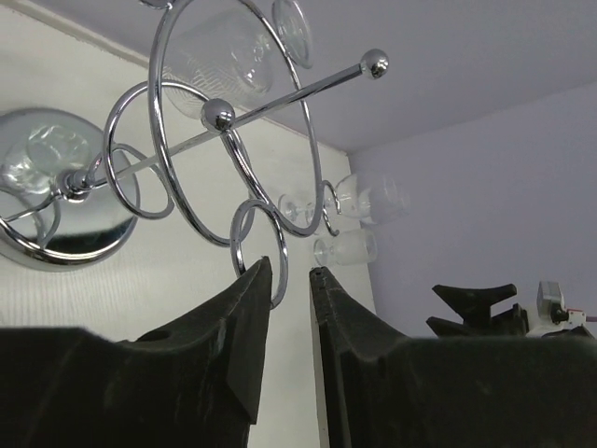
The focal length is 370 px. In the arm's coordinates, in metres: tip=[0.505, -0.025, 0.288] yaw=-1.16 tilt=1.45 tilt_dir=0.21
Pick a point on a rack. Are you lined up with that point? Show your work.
Rack: at (76, 187)
Where the gripper would land, going straight down: left of the image
Offset right in the image: about 0.010 m
Offset up in the image: about 0.130 m
Image right, in the arm's axes = (cos(yaw), sin(yaw)) = (cos(-1.16), sin(-1.16)) = (0.399, -0.917)
Image up, in the arm's axes = (-sin(yaw), cos(yaw)) = (0.917, 0.399)
Move = offset right * image right + offset up * image up = 0.010 * (0.399, -0.917) + 0.130 * (0.917, 0.399) = (0.123, 0.043) m
Goal = tip + move = (0.505, -0.025) + (0.123, 0.043) = (0.628, 0.018) m
Distance to move = sqrt(0.123^2 + 0.043^2) = 0.130 m
Lined up (within 0.02 m)? 0.130 >= 0.02, so no
